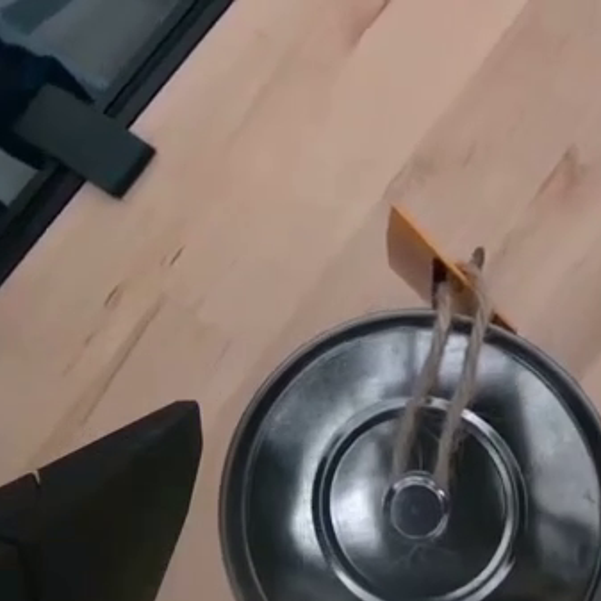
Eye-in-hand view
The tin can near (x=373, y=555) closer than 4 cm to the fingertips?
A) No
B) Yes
B
